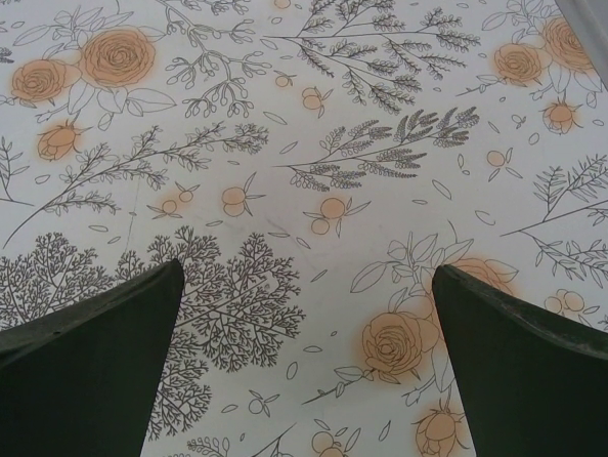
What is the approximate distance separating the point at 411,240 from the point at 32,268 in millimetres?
171

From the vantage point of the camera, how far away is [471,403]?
0.380 feet

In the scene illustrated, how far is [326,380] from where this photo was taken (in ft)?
0.553

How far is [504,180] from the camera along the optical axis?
199mm

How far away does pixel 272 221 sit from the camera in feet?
0.618

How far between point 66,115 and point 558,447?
233 millimetres

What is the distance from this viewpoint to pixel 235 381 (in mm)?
167

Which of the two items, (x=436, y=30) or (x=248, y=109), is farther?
(x=436, y=30)

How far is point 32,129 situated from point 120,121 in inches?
1.69

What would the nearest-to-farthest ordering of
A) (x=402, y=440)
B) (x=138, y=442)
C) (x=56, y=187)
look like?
(x=138, y=442) → (x=402, y=440) → (x=56, y=187)

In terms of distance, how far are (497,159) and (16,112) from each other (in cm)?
24.5

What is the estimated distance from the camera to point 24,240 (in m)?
0.183

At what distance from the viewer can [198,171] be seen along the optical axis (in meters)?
0.195

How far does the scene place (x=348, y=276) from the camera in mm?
182

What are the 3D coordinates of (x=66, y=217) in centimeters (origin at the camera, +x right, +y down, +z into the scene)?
(-11.0, -0.5, 18.6)

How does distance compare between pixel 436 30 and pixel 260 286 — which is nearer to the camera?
pixel 260 286

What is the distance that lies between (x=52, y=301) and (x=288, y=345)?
0.103 meters

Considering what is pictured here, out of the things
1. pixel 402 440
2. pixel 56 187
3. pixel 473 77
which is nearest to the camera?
pixel 402 440

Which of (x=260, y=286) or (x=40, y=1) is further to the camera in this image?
(x=40, y=1)

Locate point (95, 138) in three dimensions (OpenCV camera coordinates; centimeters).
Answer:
(-10.3, -4.4, 19.9)

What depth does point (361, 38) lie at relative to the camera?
22.3 cm

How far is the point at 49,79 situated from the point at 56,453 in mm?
195

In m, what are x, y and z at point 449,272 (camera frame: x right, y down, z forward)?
(0.049, 0.015, 0.135)
